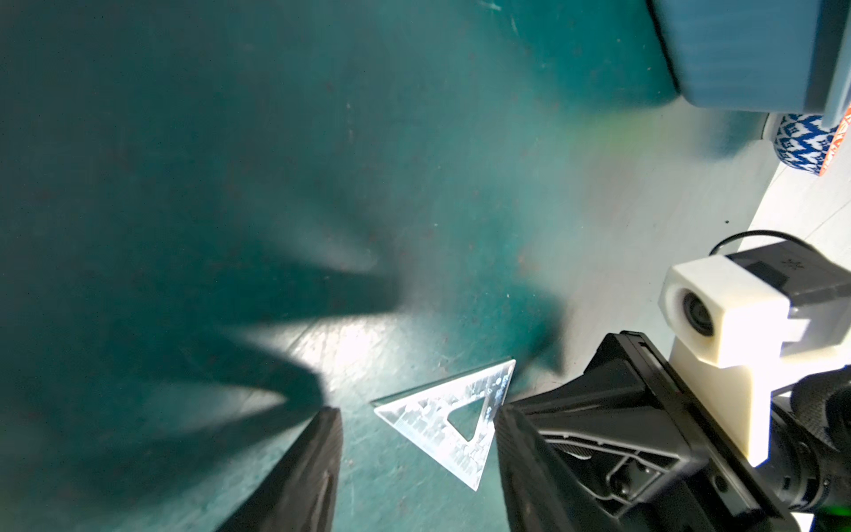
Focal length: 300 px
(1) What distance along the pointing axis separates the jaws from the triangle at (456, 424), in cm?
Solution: 4 cm
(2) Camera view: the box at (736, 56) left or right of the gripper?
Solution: right
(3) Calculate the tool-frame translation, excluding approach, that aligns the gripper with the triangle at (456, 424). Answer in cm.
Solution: right 2 cm and down 5 cm
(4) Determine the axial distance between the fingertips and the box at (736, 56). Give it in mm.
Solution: 94 mm
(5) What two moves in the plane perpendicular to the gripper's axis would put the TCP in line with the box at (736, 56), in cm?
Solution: right 14 cm and up 10 cm
